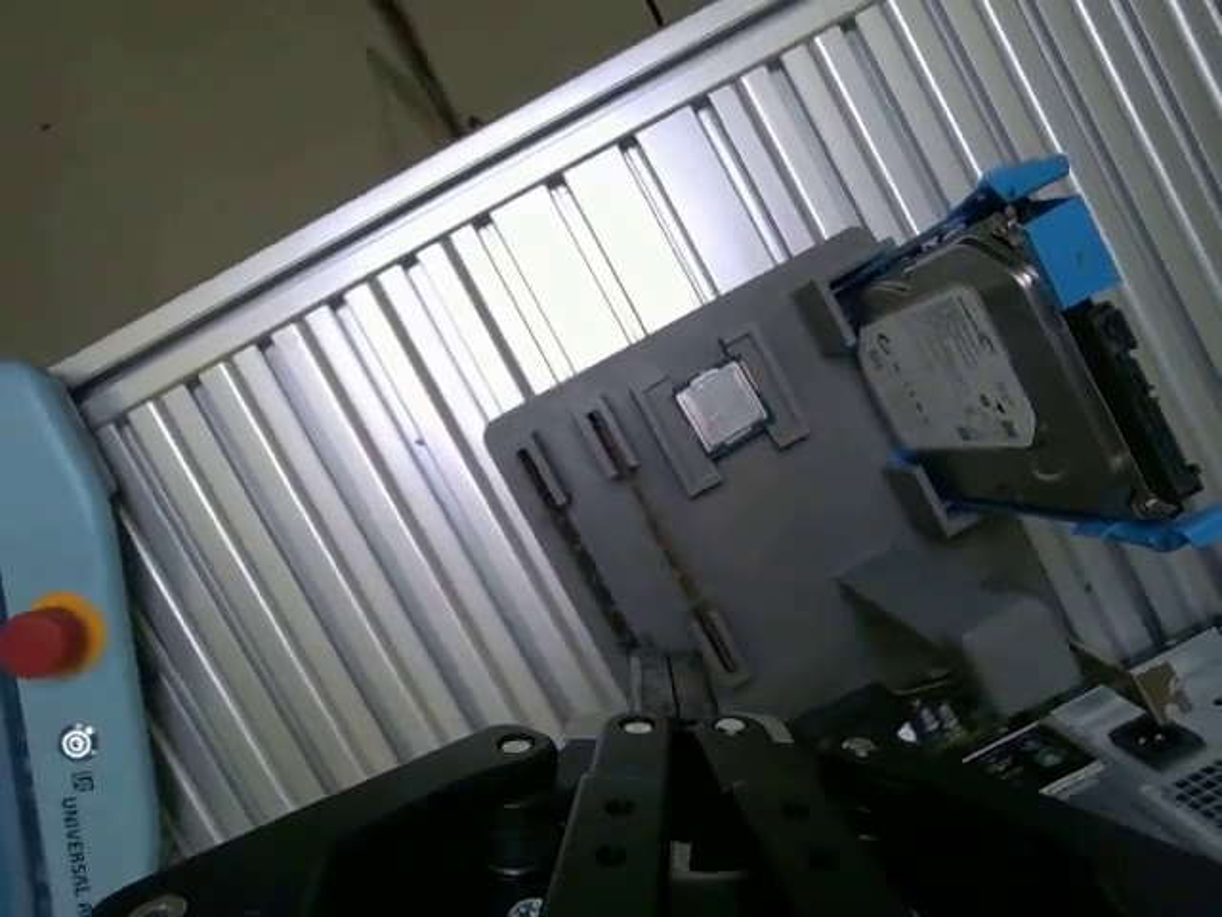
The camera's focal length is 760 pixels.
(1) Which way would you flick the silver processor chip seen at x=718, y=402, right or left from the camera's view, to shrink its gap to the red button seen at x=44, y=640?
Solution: left
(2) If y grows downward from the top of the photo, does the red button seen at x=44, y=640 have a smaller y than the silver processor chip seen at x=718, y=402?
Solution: no
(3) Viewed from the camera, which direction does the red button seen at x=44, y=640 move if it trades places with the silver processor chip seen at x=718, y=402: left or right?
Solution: right
